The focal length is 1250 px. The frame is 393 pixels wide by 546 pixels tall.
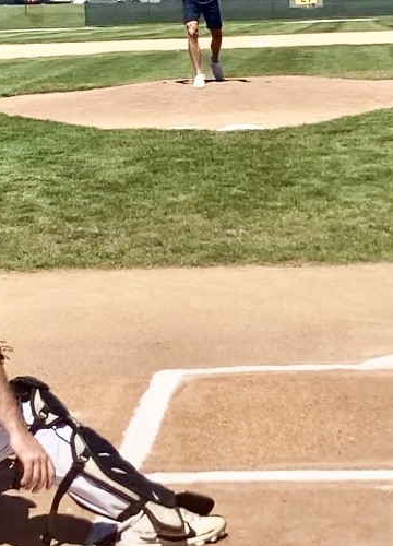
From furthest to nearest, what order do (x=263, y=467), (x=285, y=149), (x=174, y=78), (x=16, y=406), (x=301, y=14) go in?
1. (x=301, y=14)
2. (x=174, y=78)
3. (x=285, y=149)
4. (x=263, y=467)
5. (x=16, y=406)

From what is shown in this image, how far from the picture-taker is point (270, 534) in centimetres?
403

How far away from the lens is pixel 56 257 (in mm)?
8133

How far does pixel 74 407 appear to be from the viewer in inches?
209

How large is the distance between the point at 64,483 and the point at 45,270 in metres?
4.09

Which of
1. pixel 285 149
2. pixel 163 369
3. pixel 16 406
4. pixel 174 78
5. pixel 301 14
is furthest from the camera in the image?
pixel 301 14

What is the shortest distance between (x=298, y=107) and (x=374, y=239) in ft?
17.5

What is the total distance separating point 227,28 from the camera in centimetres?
3455

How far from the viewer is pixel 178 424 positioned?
16.8 feet

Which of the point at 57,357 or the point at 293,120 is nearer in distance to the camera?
the point at 57,357

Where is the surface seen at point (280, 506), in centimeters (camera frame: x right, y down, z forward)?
(28, 78, 427)

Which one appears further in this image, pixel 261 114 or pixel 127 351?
pixel 261 114

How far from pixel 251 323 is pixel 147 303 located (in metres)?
0.75

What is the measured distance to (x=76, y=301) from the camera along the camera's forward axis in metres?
7.10

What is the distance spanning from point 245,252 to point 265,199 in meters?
1.41

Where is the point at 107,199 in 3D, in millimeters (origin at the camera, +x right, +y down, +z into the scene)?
(-685, -567, 9573)

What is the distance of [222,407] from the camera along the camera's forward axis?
17.2ft

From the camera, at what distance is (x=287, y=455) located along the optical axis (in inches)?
186

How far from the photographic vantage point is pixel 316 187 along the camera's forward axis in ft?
31.9

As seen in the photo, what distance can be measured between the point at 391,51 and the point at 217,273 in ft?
45.6

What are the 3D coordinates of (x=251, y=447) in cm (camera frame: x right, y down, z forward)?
(21, 67, 486)

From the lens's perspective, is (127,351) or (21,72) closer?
(127,351)

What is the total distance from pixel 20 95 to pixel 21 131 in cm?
339
